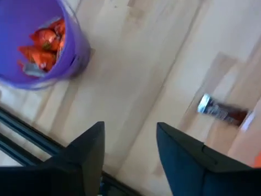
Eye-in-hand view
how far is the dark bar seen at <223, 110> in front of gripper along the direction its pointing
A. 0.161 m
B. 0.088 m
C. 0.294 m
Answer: A
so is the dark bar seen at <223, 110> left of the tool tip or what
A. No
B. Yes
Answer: A
